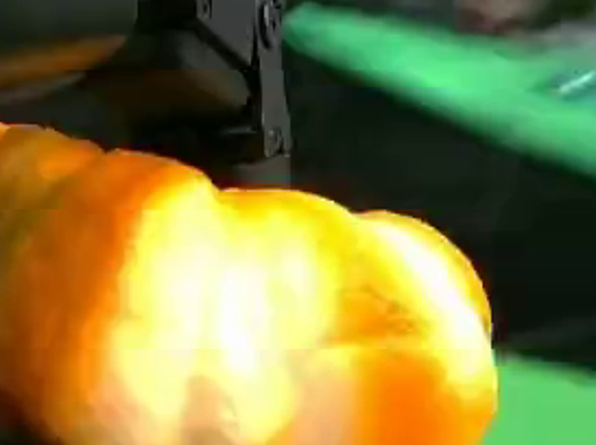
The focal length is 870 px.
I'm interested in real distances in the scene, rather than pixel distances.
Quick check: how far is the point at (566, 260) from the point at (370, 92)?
22.2 centimetres

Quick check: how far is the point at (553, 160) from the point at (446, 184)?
8.7 centimetres

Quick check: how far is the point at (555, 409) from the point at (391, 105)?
41.1 centimetres

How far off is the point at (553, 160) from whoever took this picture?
76.6 centimetres

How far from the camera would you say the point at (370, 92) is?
78.0 centimetres

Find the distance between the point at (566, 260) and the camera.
78.2 centimetres

